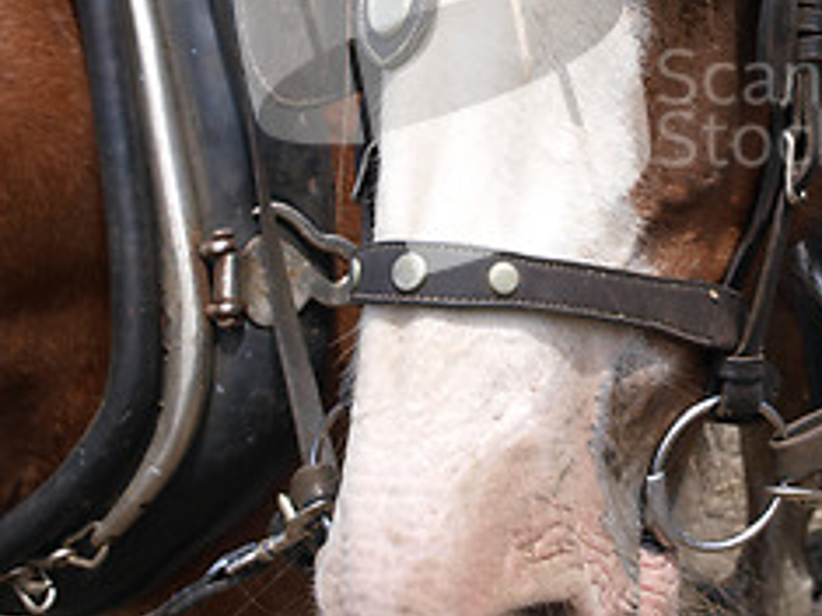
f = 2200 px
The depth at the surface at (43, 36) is 4.6 ft.
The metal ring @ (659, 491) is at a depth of 3.7 ft.
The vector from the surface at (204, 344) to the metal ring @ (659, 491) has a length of 1.2 ft.
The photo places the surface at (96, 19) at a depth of 4.5 ft.
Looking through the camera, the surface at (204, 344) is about 4.5 ft away.
